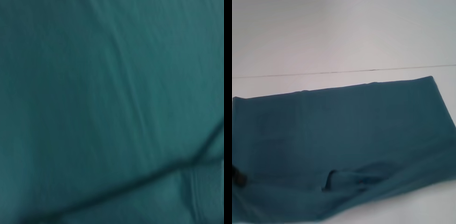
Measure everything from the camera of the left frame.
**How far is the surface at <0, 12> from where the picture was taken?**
Approximately 25.3 cm.

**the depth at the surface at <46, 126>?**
The surface at <46, 126> sits about 26.6 cm away.

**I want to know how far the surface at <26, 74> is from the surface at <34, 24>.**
Looks like 4.0 cm.

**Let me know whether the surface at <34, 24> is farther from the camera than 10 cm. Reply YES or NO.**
YES.

